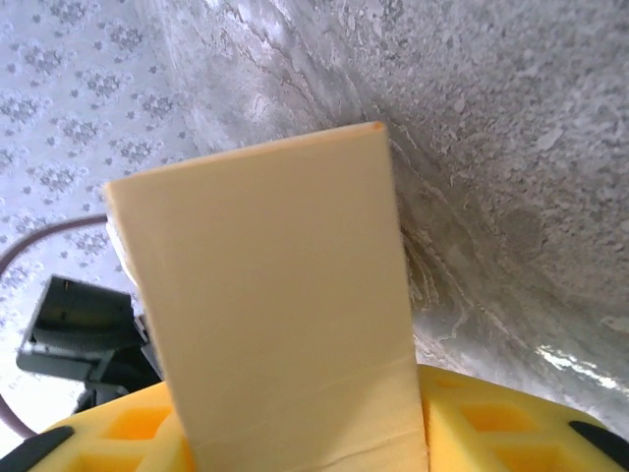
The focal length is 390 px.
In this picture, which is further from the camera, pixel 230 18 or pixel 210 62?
pixel 210 62

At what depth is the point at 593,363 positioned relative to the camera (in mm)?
86

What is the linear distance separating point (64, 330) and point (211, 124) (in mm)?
243

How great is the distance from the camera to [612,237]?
69 mm

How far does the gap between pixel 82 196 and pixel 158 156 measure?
0.14 m

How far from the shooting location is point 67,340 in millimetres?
272

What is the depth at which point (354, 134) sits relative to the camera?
0.06 metres

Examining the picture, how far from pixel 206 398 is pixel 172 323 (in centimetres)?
1.4

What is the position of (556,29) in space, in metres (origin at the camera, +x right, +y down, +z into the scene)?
(0.040, -0.034, 0.063)

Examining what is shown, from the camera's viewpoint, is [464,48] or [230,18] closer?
[464,48]

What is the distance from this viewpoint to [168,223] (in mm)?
57

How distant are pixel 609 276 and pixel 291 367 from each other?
0.207 ft

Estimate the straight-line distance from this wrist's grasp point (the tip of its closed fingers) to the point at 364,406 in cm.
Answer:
2.6

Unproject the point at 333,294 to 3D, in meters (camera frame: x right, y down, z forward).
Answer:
(0.003, 0.010, 0.064)

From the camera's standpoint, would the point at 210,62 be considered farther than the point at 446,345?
Yes

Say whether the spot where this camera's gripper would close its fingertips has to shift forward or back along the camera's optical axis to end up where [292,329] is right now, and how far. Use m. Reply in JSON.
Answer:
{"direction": "back", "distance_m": 0.029}

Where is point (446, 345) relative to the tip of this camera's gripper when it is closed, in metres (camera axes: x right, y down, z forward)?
(0.049, 0.006, 0.053)

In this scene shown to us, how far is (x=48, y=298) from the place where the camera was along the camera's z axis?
0.883ft

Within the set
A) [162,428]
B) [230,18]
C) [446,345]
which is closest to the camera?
[162,428]

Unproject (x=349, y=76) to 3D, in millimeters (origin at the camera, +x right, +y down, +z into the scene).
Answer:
(11, -53, 126)

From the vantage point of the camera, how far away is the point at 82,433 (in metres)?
0.06

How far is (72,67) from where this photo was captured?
1.987ft

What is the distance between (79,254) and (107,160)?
6.43 inches

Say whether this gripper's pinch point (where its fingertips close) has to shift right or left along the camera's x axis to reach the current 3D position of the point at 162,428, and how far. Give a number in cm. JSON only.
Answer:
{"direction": "left", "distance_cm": 2.7}

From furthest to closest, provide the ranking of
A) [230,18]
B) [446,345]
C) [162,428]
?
[230,18]
[446,345]
[162,428]

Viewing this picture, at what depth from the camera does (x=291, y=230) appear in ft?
0.20

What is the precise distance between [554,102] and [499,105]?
0.040 feet
